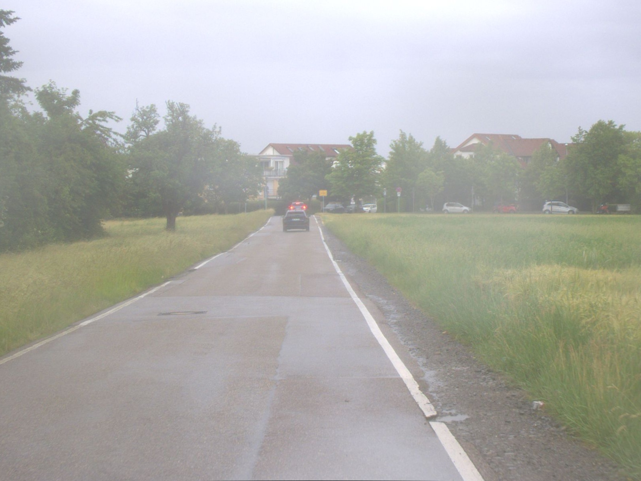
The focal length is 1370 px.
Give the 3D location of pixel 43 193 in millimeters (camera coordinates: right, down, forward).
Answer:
(-11965, -2010, 59277)

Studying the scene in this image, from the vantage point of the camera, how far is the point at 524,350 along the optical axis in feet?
42.4

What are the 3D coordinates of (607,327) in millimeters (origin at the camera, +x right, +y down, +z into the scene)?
(2446, 735, 11727)

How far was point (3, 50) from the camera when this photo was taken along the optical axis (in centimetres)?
5666

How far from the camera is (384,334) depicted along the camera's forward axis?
1706 centimetres

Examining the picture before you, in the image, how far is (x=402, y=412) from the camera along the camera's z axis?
34.6 ft

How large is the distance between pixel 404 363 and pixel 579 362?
3.46 m

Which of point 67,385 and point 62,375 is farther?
point 62,375

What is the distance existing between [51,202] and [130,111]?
37.2 ft

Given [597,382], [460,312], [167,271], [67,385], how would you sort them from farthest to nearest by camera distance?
[167,271] → [460,312] → [67,385] → [597,382]

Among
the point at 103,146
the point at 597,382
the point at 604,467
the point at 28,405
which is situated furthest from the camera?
the point at 103,146

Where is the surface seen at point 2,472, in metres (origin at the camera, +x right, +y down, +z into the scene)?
(-1.92, 1.39, 8.28)

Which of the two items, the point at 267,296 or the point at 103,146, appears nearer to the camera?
the point at 267,296

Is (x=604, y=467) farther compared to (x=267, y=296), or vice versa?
(x=267, y=296)

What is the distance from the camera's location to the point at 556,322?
12220mm

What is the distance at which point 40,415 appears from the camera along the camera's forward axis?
1065 cm

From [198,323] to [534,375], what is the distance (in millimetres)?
8518

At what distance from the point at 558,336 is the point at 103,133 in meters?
61.6

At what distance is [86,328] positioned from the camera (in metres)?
19.3

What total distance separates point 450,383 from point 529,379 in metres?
0.92

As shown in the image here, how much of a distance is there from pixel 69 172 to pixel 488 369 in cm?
5658

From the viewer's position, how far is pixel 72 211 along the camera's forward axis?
68.2 m

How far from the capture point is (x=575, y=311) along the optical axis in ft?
39.8
